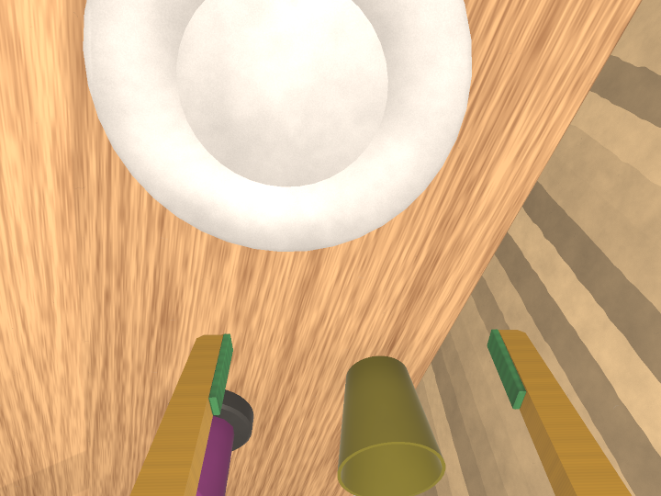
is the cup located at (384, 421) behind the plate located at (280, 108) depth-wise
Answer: yes
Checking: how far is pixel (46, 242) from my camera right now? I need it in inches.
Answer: about 13.5 in
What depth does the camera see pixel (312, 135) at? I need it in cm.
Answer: about 29.9 cm
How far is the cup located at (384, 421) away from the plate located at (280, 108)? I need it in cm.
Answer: about 25.1 cm
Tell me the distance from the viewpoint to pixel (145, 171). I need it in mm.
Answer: about 299 mm
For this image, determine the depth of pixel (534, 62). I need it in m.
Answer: about 0.281 m
